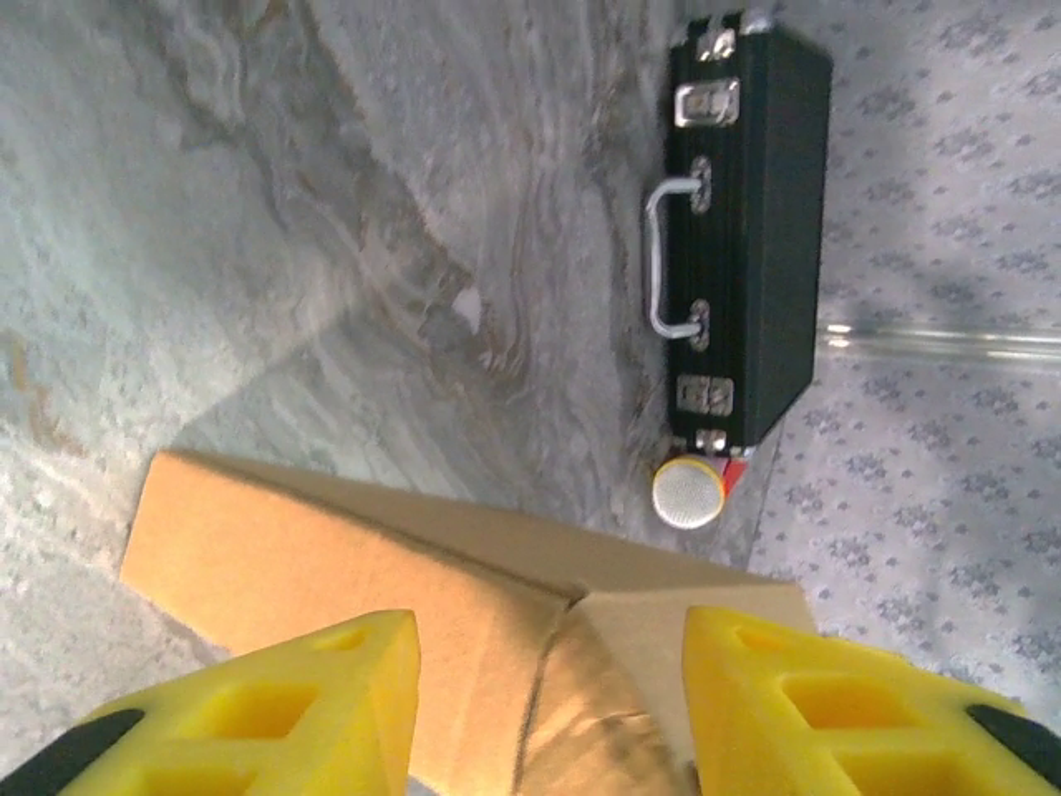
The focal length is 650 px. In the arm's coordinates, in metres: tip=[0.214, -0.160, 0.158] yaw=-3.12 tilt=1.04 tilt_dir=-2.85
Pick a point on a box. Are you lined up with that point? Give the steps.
Box: pixel (315, 531)
Spot straight below the gripper: (73, 474)
Error right in the image ≈ 0.020 m
Error up in the image ≈ -0.006 m
Image right, in the arm's axes = (cos(yaw), sin(yaw)) = (cos(-3.12), sin(-3.12)) = (-1.000, -0.022)
Image up, in the arm's axes = (-sin(yaw), cos(yaw)) = (0.022, -1.000)
Move = error right × image right + error up × image up = 0.020 × (-1.000, -0.022) + (-0.006) × (0.022, -1.000) = (-0.020, 0.006) m
Target = tip + move = (0.214, -0.160) + (-0.020, 0.006) = (0.194, -0.154) m
Distance to move = √((-0.020)² + 0.006²) = 0.021 m
Lined up (within 0.02 m)? 0.021 ≥ 0.02, so no
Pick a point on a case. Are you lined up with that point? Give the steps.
Case: pixel (755, 216)
Spot straight below the gripper: (73, 474)
Error right in the image ≈ 0.375 m
Error up in the image ≈ 0.081 m
Image right, in the arm's axes = (cos(yaw), sin(yaw)) = (cos(-3.12), sin(-3.12)) = (-1.000, -0.022)
Image up, in the arm's axes = (-sin(yaw), cos(yaw)) = (0.022, -1.000)
Move = error right × image right + error up × image up = 0.375 × (-1.000, -0.022) + 0.081 × (0.022, -1.000) = (-0.373, -0.089) m
Target = tip + move = (0.214, -0.160) + (-0.373, -0.089) = (-0.159, -0.249) m
Distance to move = √((-0.373)² + (-0.089)²) = 0.383 m
Lined up (within 0.02 m)? 0.383 ≥ 0.02, so no
